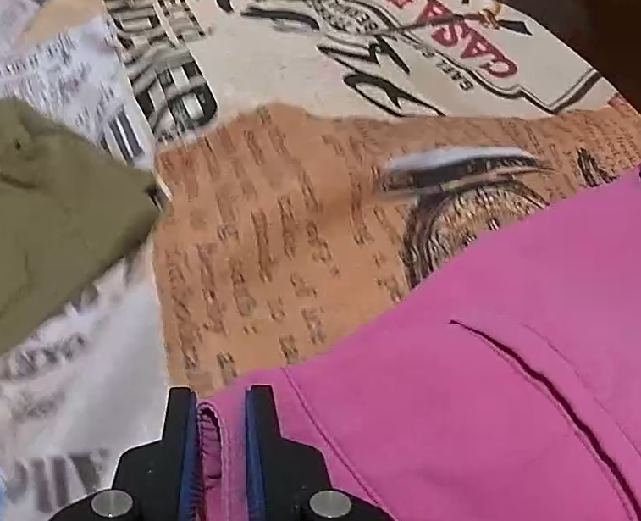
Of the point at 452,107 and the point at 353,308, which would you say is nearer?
the point at 353,308

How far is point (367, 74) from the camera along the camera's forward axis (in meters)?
0.317

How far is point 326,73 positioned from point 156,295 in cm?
19.1

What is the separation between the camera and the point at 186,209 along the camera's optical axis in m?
0.199

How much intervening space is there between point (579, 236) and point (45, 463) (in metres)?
0.226

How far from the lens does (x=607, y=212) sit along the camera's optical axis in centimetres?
23.6

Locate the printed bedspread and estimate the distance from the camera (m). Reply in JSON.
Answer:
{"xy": [288, 235], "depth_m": 0.198}

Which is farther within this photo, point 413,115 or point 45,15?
point 45,15

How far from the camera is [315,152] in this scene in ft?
0.758

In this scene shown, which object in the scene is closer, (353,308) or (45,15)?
(353,308)

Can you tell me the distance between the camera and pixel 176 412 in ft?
0.329

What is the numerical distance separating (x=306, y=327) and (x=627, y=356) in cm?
11.6

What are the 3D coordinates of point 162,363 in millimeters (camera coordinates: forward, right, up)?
(159, -50, -33)

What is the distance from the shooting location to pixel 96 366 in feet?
0.502

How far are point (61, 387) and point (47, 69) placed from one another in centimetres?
31.3

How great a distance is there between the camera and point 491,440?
12.6 centimetres

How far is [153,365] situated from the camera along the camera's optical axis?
0.157 meters

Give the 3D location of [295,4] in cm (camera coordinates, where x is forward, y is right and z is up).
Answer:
(39.7, -1.4, 21.2)
